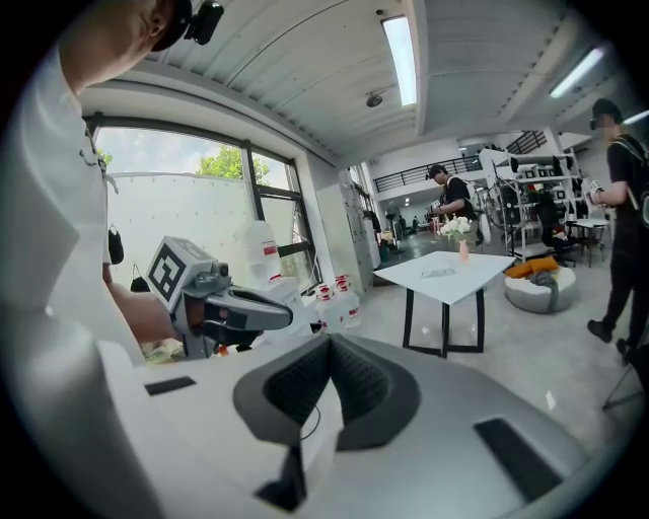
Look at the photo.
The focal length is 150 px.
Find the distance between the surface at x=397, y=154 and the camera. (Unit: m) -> 6.052 m.
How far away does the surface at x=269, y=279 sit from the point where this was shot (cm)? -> 112.6 cm.
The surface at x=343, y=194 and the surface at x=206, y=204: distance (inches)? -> 69.7 in.
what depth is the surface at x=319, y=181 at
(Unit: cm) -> 252.9 cm.
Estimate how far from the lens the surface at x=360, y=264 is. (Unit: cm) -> 235.1 cm.
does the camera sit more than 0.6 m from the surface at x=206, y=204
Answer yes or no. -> Yes.
